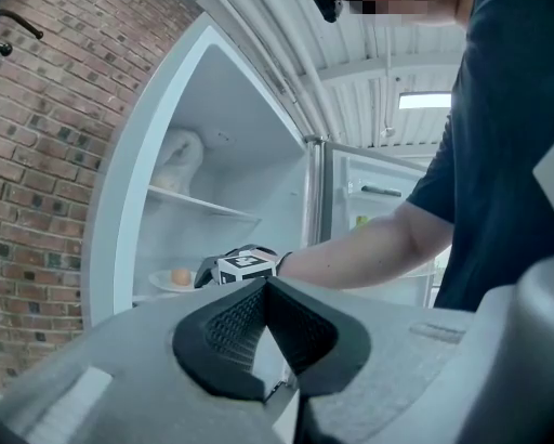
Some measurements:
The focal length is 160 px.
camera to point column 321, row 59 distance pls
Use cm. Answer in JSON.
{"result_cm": 116.4}
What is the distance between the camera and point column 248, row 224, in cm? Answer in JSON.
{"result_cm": 57.9}
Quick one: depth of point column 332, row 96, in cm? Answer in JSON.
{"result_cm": 167.3}
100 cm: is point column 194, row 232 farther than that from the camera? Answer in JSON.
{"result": false}
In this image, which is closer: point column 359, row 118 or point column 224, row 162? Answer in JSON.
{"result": "point column 224, row 162"}
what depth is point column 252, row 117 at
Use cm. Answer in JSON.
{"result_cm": 33.5}
